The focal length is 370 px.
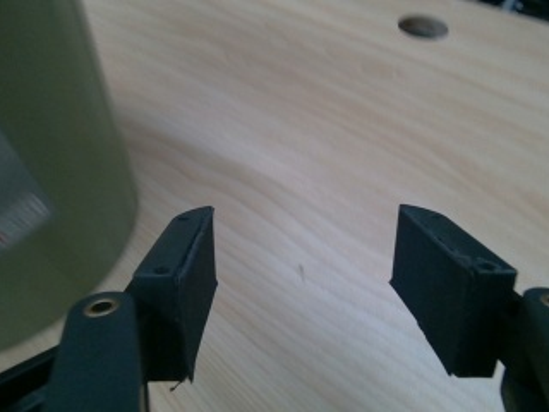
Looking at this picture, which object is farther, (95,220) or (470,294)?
(95,220)

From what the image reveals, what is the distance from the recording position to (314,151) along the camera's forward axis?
0.868 ft

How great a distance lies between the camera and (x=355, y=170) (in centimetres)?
25.3

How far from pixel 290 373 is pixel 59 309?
0.394 ft

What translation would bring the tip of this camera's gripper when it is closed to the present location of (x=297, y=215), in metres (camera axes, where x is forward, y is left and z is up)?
(0.118, -0.006, 0.001)

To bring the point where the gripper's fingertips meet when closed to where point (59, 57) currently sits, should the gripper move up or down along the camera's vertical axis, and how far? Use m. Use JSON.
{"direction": "up", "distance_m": 0.063}

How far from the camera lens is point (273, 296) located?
199mm

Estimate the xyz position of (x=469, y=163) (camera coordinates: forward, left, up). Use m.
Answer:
(0.257, -0.135, 0.029)

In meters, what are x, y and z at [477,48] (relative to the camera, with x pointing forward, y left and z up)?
(0.346, -0.190, 0.147)

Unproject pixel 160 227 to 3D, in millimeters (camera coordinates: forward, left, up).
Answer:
(225, 69, -13)

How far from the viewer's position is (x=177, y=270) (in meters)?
0.07

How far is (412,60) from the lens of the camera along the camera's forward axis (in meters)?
0.33

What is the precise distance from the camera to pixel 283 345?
184mm

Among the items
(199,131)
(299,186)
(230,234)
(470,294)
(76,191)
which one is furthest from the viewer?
(199,131)

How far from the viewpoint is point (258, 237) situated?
22.1 centimetres

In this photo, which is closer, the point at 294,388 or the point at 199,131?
the point at 294,388

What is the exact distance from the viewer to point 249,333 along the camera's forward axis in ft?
0.61

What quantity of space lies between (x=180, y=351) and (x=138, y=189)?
187 millimetres

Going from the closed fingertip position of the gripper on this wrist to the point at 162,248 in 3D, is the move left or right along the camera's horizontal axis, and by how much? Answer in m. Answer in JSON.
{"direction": "left", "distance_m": 0.032}

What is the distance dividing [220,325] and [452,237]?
0.14m

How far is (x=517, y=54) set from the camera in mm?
342

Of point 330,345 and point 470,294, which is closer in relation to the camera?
point 470,294

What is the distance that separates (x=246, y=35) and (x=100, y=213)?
249 mm

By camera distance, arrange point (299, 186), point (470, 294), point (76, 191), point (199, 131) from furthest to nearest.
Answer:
point (199, 131) > point (299, 186) > point (76, 191) > point (470, 294)

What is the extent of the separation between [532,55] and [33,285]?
0.42 metres

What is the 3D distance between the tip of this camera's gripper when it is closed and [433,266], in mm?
41

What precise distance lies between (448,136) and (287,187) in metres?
0.13
